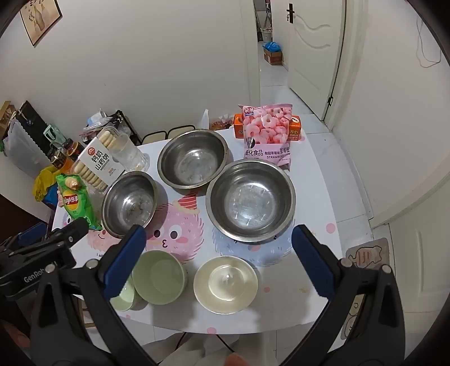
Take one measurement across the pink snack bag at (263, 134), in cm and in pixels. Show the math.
Real size ~ 10.4 cm
Opposite edges: (243, 134), (288, 134)
Size in pixels = 288 - 243 = 45 px
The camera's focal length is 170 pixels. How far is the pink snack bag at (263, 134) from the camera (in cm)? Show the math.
Depth = focal length * real size / size in pixels = 170 * 10.4 / 45 = 39.3 cm
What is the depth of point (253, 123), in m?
0.377
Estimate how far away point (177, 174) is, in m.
0.454
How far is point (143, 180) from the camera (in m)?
0.428
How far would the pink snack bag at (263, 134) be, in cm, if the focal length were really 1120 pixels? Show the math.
Depth = focal length * real size / size in pixels = 1120 * 10.4 / 45 = 258.8 cm
